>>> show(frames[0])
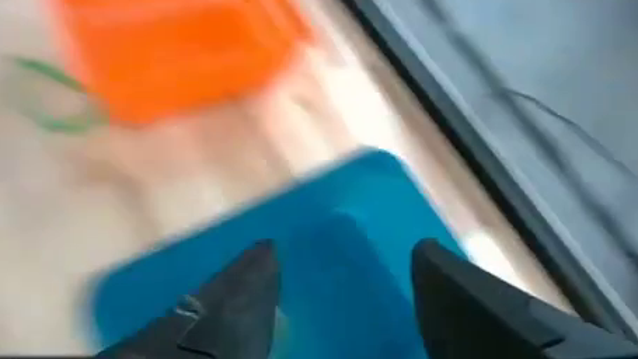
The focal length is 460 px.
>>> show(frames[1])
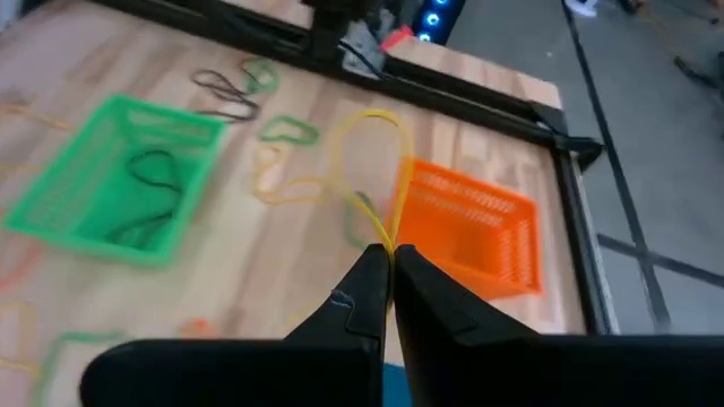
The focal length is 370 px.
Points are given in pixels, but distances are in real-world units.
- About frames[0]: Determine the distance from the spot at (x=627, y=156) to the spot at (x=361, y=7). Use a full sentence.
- A straight line from the spot at (x=627, y=156) to the spot at (x=361, y=7) would be 171.5 centimeters long.
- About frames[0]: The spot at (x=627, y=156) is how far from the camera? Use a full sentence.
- From the lens, the spot at (x=627, y=156) is about 171.2 centimeters away.
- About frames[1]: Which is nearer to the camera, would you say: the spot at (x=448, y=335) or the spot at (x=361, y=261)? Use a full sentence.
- Of the spot at (x=448, y=335) and the spot at (x=361, y=261), the shallower in depth is the spot at (x=448, y=335).
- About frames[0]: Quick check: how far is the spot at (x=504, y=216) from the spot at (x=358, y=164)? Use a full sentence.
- Taking depth into account, the spot at (x=504, y=216) and the spot at (x=358, y=164) are 14.9 centimeters apart.
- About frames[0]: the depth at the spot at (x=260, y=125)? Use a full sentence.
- By my estimate, the spot at (x=260, y=125) is 33.8 centimeters from the camera.
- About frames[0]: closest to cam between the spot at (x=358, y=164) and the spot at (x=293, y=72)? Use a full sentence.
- Between the spot at (x=358, y=164) and the spot at (x=293, y=72), the lens is nearest to the spot at (x=358, y=164).
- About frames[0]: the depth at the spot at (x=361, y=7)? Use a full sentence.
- Measured from the camera, the spot at (x=361, y=7) is 40.6 centimeters away.
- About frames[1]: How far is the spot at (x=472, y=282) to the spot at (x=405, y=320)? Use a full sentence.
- Going straight from the spot at (x=472, y=282) to the spot at (x=405, y=320) covers 27.7 centimeters.
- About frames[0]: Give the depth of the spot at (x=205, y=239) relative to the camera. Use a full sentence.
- The distance from the camera to the spot at (x=205, y=239) is 23.4 centimeters.
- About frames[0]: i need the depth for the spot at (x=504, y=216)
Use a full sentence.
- The spot at (x=504, y=216) sits 35.6 centimeters from the camera.
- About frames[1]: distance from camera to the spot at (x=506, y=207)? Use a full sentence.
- The camera is separated from the spot at (x=506, y=207) by 40.4 centimeters.
